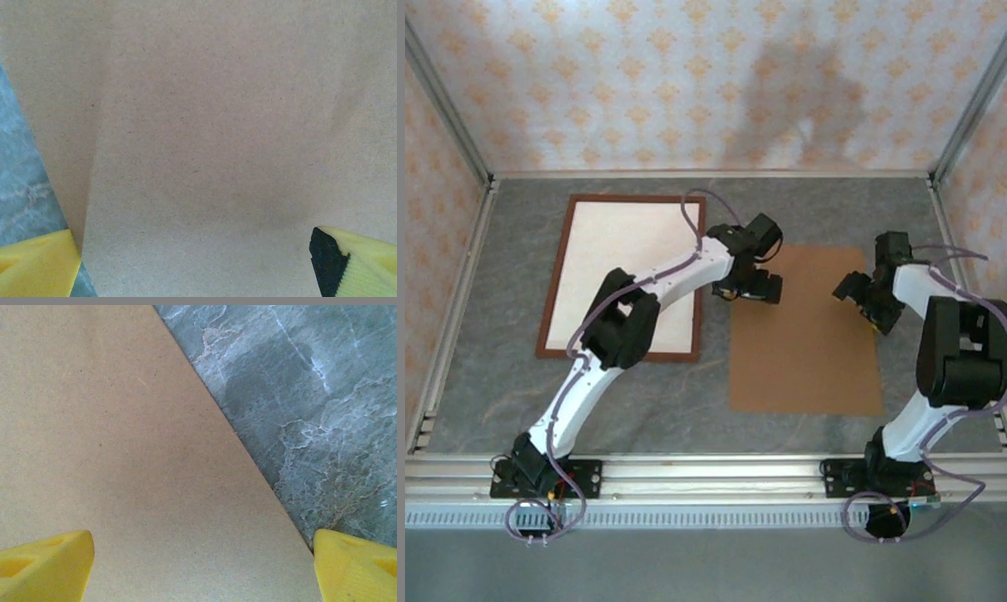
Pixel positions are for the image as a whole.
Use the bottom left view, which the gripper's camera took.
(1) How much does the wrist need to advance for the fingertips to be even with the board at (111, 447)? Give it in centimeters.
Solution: 2.4
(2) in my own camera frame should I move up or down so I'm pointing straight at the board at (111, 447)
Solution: up
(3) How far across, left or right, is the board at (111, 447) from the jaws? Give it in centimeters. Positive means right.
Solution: -3.8
